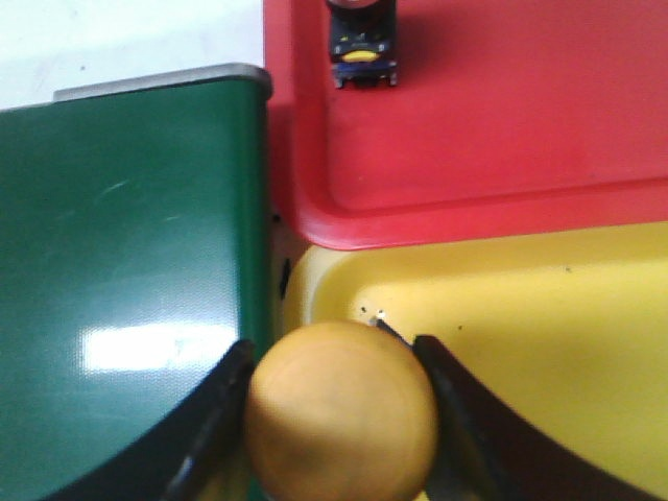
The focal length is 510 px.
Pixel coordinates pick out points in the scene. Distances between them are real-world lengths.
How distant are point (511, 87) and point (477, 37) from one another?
3.1cm

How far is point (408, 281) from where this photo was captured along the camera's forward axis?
22.9 centimetres

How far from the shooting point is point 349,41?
21.8 centimetres

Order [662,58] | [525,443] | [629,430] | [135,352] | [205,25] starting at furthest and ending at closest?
[205,25]
[662,58]
[629,430]
[135,352]
[525,443]

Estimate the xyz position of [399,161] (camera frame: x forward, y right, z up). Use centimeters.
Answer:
(24.2, 3.2, 3.6)

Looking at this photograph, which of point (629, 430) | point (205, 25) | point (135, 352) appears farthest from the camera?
point (205, 25)

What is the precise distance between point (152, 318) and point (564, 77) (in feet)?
0.68

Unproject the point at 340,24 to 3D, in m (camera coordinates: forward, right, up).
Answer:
(0.217, 0.004, 0.090)

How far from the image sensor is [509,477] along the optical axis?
2.52 inches

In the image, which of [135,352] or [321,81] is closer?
[135,352]

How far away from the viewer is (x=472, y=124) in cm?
24.1

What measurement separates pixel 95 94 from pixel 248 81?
0.06 metres

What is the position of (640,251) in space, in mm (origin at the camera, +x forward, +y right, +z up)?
(211, 126, -5)

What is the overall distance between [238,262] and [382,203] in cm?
8.7

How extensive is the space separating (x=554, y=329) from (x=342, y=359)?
16.1 centimetres

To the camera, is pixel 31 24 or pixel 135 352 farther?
pixel 31 24

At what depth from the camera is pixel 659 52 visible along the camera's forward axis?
0.24 metres

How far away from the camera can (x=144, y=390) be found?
0.559 feet

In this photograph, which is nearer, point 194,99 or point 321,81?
point 194,99

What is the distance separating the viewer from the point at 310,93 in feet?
0.79

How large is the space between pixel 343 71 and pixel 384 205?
0.209ft

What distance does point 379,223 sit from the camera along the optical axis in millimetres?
207

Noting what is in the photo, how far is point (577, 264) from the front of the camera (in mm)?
221
